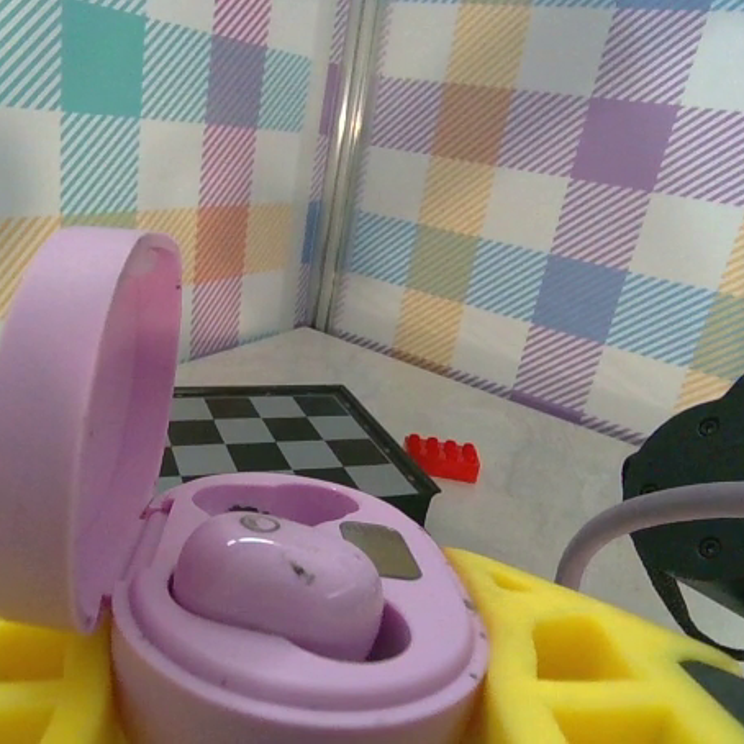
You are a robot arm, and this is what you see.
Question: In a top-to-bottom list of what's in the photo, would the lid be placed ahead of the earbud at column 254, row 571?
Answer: yes

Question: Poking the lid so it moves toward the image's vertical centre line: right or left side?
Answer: left

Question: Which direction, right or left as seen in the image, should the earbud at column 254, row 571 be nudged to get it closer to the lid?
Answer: left

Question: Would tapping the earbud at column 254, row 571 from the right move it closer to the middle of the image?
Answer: no

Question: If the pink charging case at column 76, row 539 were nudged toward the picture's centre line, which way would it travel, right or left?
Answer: right

